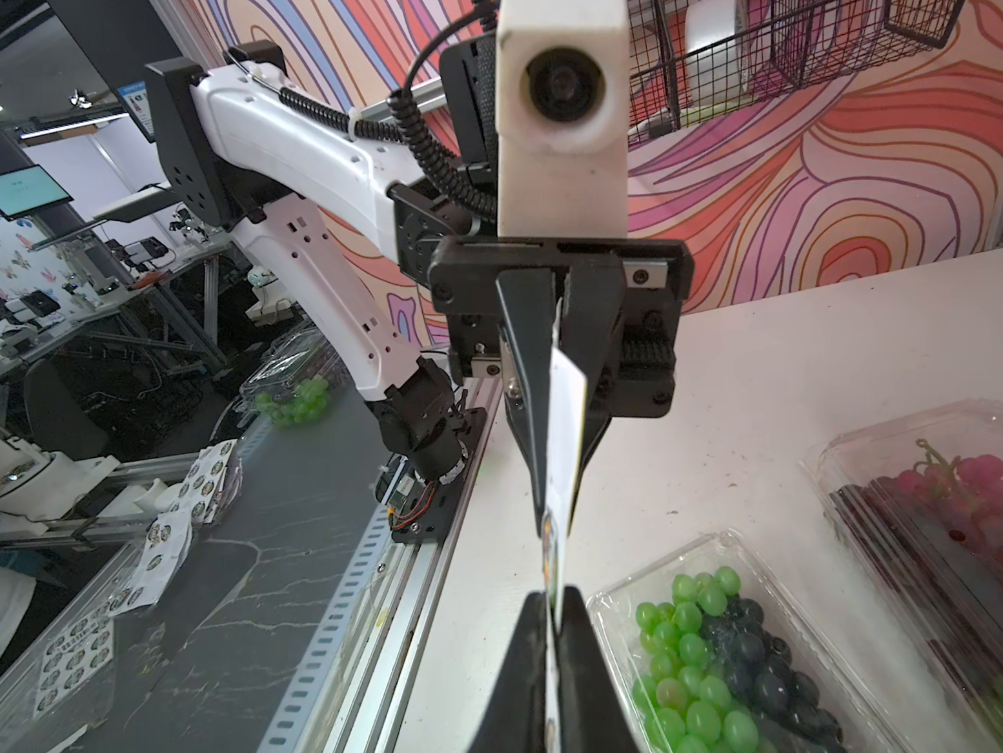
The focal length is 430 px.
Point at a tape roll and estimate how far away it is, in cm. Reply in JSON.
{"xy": [716, 17], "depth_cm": 41.3}
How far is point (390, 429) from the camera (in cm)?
48.7
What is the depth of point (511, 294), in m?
0.157
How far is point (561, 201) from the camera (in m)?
0.165
